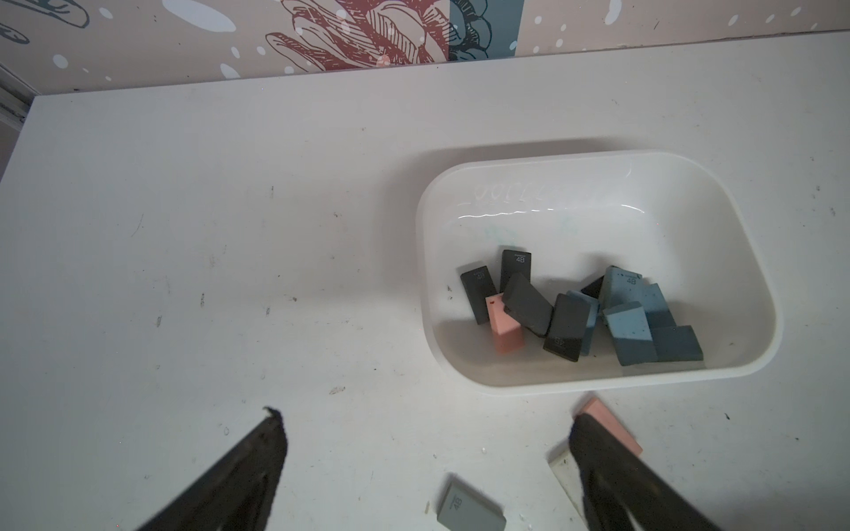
**Question:** Pushing the blue eraser @ (627, 323) in a straight line until it touches the black eraser @ (476, 279): which way does the blue eraser @ (627, 323) travel in the camera's view, right or left?
**Answer:** Left.

**Question:** To pan the camera from the blue eraser @ (627, 323) toward the black eraser @ (476, 279), which way should it not turn, left or right?
**Answer:** Right.

